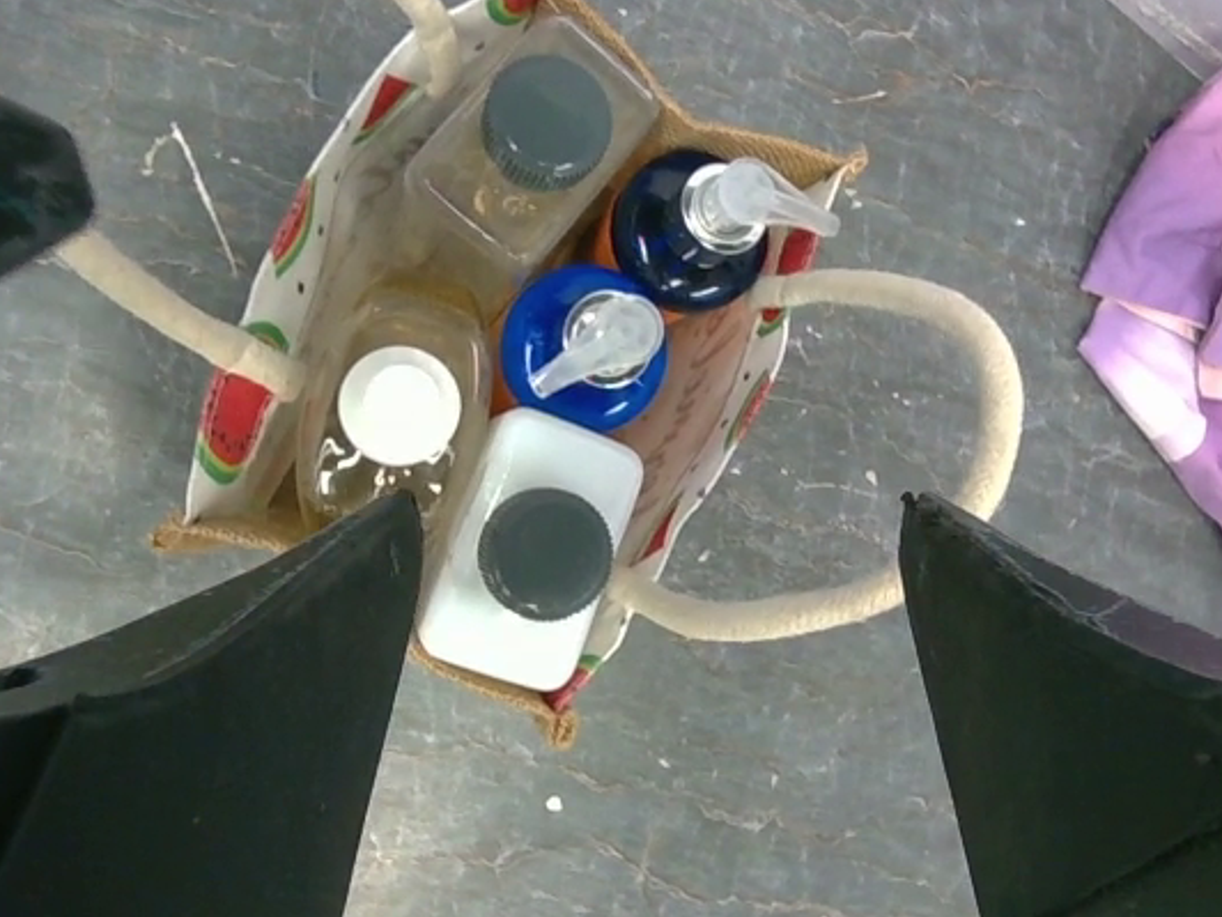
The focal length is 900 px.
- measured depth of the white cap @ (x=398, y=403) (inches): 8.7
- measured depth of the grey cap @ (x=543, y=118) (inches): 9.6
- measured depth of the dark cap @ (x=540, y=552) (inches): 9.4
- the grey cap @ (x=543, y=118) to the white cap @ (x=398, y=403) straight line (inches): 3.5
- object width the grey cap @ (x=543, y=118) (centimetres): 3.6
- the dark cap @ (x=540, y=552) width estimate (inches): 1.4
